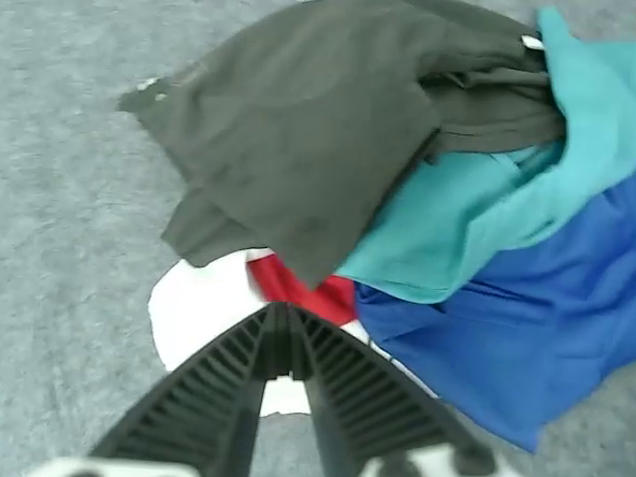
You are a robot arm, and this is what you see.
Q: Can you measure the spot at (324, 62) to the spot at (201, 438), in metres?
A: Around 0.240 m
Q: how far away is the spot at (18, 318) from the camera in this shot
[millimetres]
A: Around 310 mm
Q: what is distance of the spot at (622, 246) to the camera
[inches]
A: Around 11.2 in
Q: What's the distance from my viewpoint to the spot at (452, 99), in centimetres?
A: Around 27.2 cm
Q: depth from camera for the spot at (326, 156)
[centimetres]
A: Around 26.1 cm
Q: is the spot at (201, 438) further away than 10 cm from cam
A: No
